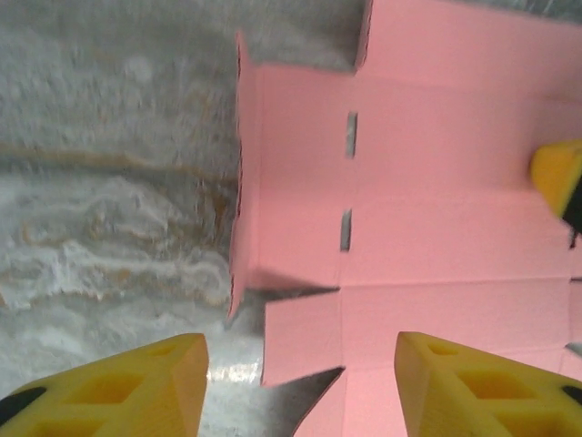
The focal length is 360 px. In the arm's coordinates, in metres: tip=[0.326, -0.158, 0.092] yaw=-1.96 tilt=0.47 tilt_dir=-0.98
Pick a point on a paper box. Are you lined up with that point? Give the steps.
Paper box: pixel (427, 182)
Where the gripper would land: (256, 285)
Error right in the picture ≈ 0.088 m
Error up in the picture ≈ 0.048 m
Picture right, in the arm's axes = (cos(yaw), sin(yaw)) = (cos(-1.96), sin(-1.96)) = (-0.379, -0.925)
Picture up, in the arm's axes = (-sin(yaw), cos(yaw)) = (0.925, -0.379)
Move = error right × picture right + error up × picture up = 0.088 × (-0.379, -0.925) + 0.048 × (0.925, -0.379) = (0.011, -0.100) m
Target = tip + move = (0.326, -0.158) + (0.011, -0.100) = (0.337, -0.258) m
Distance to move = √(0.011² + (-0.100)²) = 0.101 m
Lined up (within 0.02 m)? 0.101 ≥ 0.02, so no
